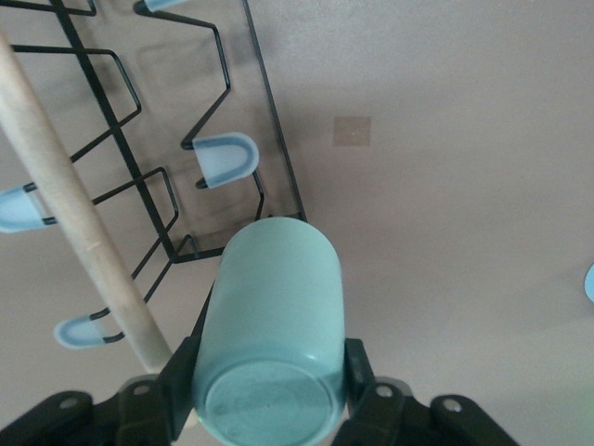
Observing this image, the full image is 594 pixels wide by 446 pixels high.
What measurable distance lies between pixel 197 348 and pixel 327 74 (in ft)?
0.707

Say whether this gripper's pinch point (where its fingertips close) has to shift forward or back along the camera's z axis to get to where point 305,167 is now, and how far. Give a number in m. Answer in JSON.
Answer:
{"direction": "forward", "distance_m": 0.138}

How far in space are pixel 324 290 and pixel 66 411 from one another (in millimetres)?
98

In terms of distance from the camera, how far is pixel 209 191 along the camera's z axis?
1.021 ft

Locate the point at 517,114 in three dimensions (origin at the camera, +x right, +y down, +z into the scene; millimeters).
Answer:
(171, -86, 280)

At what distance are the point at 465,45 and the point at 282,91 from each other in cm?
13.8

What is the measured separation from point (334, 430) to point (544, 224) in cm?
25.5

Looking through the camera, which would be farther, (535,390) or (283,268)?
(535,390)

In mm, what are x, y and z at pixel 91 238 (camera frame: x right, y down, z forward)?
(-84, 6, 143)

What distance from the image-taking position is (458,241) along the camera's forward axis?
328mm

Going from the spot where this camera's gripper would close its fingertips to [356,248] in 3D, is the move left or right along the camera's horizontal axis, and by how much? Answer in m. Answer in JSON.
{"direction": "right", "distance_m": 0.064}

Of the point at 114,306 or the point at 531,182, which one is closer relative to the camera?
the point at 114,306

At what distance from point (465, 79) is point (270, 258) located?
0.707 ft

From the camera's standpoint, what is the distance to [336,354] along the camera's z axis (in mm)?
132

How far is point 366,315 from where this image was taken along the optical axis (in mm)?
366

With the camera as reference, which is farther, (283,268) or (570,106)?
(570,106)

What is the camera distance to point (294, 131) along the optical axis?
28.9 centimetres

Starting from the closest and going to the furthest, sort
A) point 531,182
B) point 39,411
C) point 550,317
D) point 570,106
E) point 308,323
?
point 39,411 → point 308,323 → point 570,106 → point 531,182 → point 550,317

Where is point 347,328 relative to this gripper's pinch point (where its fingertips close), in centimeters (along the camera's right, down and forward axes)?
(6.1, 4.8, 21.0)

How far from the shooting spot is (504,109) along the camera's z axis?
0.278 m

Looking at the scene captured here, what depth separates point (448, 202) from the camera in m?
0.312

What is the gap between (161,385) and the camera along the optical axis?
0.383ft

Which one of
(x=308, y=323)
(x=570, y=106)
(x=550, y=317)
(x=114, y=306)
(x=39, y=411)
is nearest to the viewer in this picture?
(x=39, y=411)

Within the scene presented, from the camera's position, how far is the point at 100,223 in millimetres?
147

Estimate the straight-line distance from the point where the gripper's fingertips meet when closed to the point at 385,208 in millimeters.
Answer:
190

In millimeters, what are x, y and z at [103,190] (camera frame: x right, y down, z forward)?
(-172, -29, 314)

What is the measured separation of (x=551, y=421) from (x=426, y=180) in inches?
14.09
